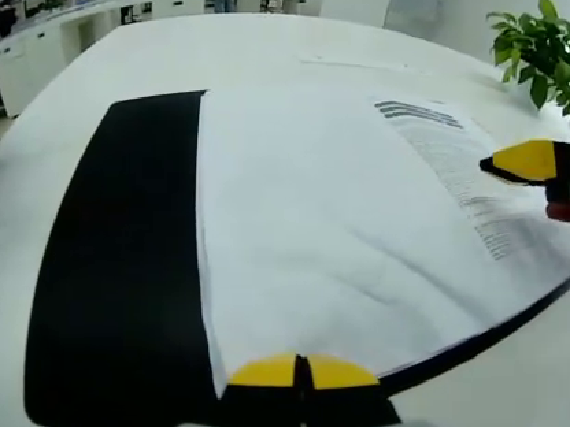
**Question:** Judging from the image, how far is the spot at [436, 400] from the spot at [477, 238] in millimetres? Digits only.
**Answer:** 119

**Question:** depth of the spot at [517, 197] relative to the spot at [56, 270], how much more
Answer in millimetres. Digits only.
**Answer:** 85

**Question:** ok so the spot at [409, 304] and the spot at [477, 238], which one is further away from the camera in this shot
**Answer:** spot at [477, 238]

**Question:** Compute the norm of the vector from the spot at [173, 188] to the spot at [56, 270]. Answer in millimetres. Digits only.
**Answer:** 98

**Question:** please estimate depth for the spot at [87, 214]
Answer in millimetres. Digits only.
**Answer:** 165

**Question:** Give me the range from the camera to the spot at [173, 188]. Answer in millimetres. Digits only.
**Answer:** 188

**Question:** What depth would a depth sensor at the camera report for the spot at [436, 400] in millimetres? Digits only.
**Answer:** 106

